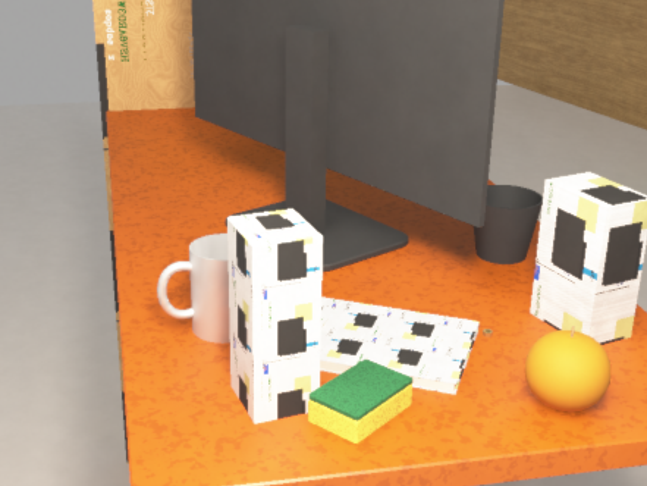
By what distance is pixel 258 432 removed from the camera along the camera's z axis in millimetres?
866

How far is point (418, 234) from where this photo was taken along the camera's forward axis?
4.318 feet

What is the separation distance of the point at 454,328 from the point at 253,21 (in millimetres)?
529

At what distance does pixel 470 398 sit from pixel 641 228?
0.258 meters

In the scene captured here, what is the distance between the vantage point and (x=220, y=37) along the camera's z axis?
1.369 metres

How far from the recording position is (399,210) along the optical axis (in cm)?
139.9

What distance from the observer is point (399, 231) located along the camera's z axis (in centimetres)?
129.8

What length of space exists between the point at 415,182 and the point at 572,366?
33.3 cm

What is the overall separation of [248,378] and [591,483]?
1527 mm

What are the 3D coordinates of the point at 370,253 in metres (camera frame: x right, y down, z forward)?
(0.060, 0.013, 1.231)

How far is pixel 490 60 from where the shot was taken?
0.996 metres

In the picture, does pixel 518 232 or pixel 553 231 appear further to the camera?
pixel 518 232

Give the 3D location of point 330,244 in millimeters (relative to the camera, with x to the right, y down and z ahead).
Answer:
(9, 2, 1251)

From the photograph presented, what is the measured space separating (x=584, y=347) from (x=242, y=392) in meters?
0.318

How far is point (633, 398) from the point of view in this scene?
934mm

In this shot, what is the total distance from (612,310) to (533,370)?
0.174 metres

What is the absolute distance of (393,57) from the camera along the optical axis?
1105 mm

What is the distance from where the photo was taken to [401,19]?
1082 millimetres

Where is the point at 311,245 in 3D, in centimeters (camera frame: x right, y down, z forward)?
(-1.0, 0.3, 83.2)
